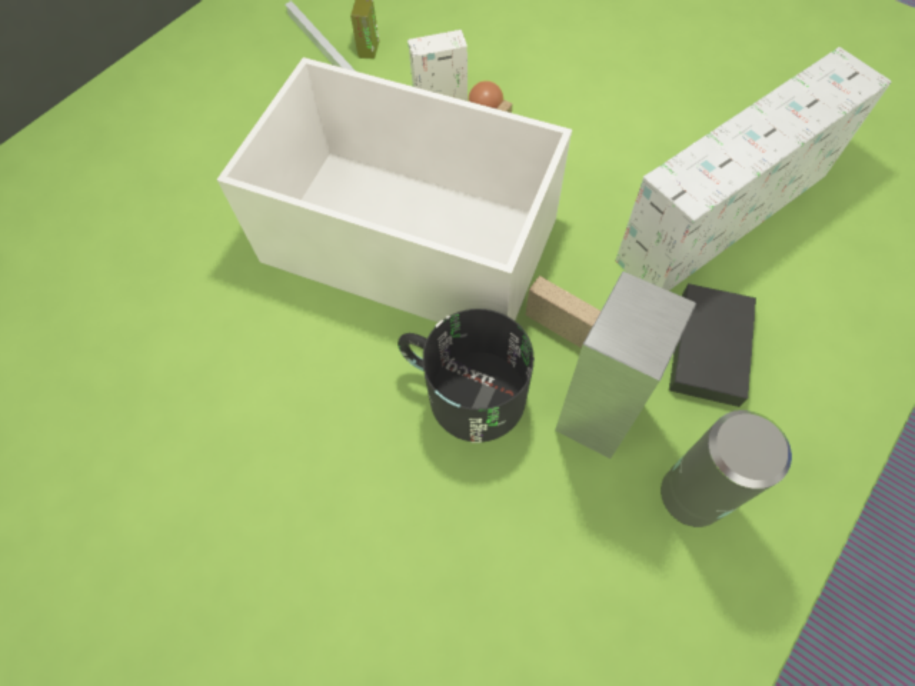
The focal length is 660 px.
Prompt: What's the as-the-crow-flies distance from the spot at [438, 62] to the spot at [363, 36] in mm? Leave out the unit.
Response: 136

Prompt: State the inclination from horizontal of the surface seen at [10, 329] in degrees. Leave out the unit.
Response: 0

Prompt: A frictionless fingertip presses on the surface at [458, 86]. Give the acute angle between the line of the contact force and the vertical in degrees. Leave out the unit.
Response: 90

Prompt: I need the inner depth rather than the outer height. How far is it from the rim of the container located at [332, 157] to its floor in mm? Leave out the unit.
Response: 118

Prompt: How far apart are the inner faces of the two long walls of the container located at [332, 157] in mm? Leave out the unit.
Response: 145

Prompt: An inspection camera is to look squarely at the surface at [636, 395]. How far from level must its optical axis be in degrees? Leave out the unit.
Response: 0

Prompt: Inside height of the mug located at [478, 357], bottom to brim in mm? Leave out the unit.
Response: 78

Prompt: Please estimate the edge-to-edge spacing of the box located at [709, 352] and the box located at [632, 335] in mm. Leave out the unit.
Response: 27

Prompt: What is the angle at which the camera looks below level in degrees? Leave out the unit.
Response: 63

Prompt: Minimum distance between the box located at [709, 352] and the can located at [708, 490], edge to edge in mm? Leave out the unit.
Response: 63

